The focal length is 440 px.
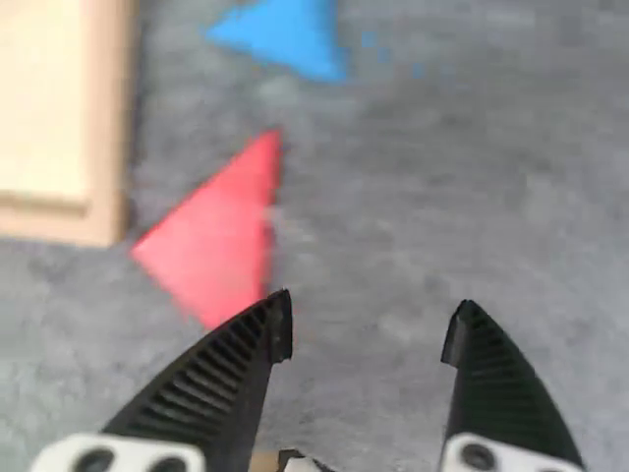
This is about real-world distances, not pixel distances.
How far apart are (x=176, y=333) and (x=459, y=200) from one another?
127 millimetres

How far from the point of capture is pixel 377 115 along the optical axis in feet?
0.52

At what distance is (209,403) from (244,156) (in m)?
0.09

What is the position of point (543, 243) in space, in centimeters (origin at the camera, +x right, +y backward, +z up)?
(8.5, -17.2, -0.3)

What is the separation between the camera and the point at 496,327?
0.11m

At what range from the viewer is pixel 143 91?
0.510 ft

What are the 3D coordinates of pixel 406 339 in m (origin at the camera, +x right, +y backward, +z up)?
(0.035, -0.186, -0.043)

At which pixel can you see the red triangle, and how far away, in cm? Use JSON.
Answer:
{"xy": [212, 251], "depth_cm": 16.7}

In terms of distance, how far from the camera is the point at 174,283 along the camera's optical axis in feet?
0.56

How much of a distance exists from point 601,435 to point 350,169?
0.17 metres

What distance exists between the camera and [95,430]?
0.20 m

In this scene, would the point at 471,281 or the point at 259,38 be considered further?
the point at 471,281

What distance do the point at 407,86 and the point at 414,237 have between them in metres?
0.06

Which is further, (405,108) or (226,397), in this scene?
(405,108)

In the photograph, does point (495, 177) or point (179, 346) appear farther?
point (179, 346)

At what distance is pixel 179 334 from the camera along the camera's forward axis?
18.6 centimetres

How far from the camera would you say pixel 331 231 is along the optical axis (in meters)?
0.17

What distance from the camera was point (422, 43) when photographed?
0.491 feet
